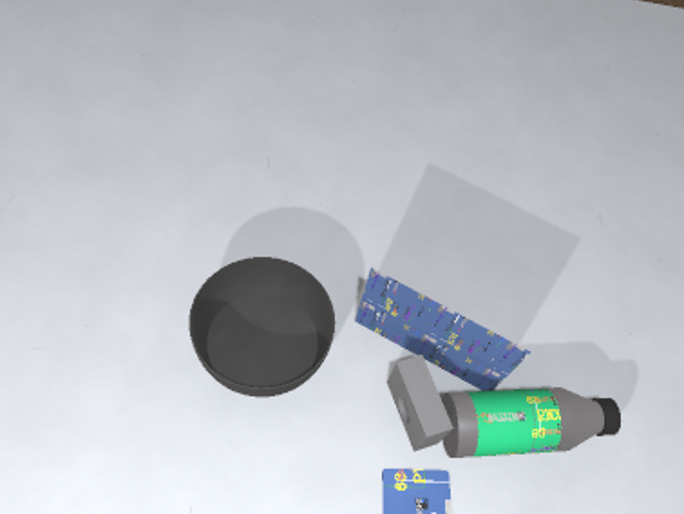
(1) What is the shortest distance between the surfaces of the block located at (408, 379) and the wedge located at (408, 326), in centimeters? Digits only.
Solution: 1.9
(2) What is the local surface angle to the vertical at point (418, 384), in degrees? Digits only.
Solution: 89
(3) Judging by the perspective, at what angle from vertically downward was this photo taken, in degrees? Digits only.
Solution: 31
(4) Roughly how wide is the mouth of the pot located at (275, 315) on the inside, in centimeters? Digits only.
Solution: 11.1
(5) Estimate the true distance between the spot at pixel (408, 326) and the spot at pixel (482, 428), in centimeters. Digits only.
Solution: 9.9
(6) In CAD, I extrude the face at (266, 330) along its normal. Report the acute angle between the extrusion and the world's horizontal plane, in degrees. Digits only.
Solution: 90
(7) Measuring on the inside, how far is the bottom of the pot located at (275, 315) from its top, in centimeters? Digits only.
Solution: 4.4
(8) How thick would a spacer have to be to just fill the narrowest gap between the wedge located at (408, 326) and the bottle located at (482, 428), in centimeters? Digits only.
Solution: 0.6
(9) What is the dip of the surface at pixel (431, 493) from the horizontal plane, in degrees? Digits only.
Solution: 0
